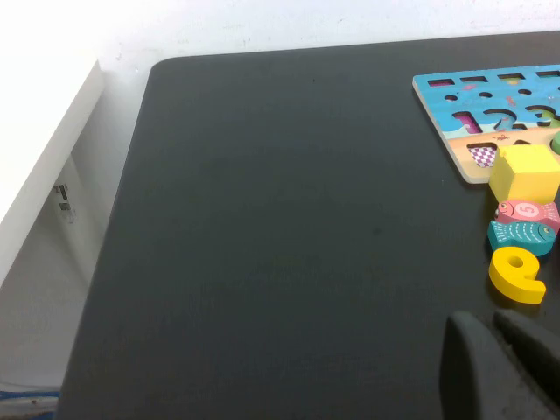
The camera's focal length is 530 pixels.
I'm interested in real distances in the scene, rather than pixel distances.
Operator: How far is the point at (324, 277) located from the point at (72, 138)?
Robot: 31 cm
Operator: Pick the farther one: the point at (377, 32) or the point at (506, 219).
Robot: the point at (377, 32)
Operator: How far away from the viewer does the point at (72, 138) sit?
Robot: 53 cm
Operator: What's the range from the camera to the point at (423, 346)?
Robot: 32 cm
